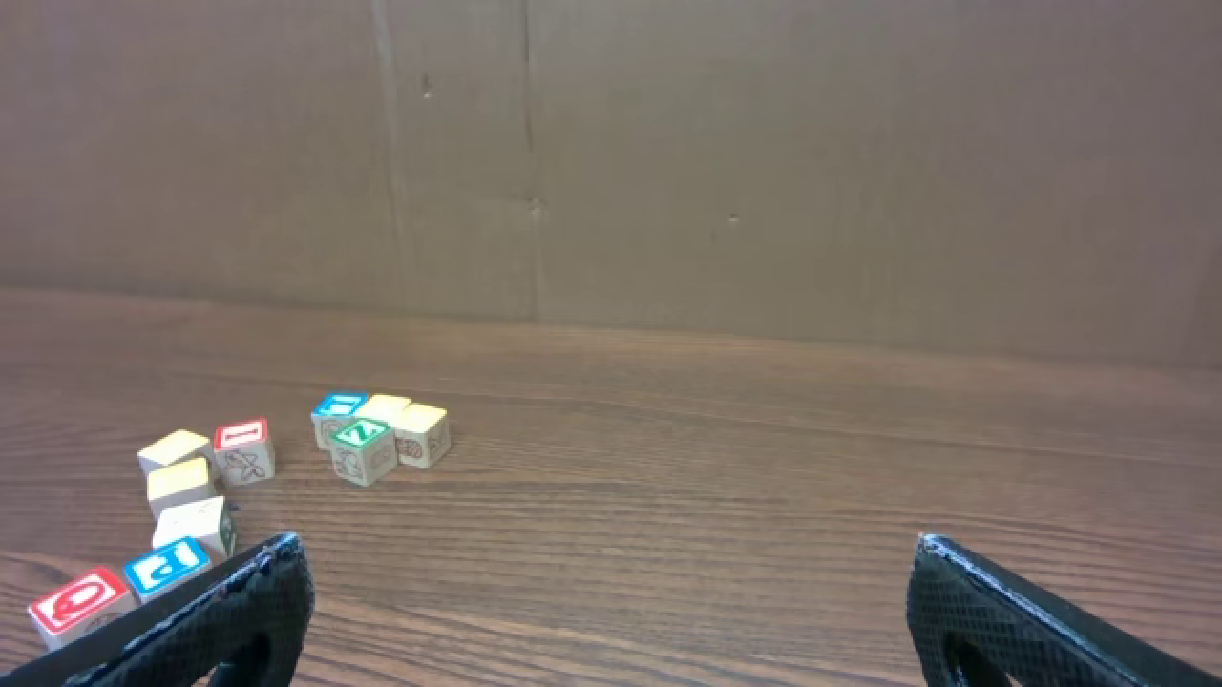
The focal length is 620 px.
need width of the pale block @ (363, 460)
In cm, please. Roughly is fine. 4 cm or so.
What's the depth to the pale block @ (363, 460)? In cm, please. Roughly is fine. 40 cm.
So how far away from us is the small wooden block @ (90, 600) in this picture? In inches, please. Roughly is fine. Roughly 11 in.
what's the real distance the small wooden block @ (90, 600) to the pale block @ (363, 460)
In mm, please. Approximately 147 mm.
